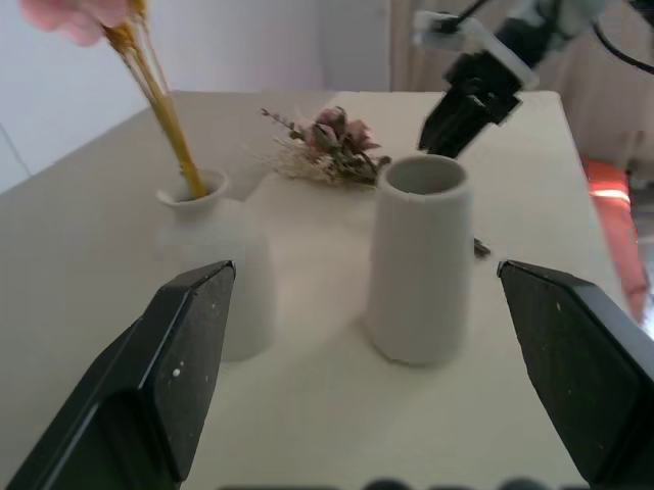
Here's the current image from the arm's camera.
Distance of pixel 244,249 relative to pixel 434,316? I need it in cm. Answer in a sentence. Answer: Pixel 434,316 and pixel 244,249 sit about 13.6 centimeters from each other.
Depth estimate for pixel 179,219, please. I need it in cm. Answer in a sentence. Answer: The z-distance from the camera to pixel 179,219 is 25.4 centimeters.
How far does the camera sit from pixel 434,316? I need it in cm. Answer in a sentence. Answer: The distance from the camera to pixel 434,316 is 27.0 centimeters.
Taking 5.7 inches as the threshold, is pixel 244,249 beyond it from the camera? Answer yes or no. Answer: yes
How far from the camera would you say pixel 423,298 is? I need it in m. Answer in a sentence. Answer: The z-distance from the camera to pixel 423,298 is 0.260 meters.
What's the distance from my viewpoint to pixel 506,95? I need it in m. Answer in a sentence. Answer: The distance from the camera to pixel 506,95 is 0.362 meters.
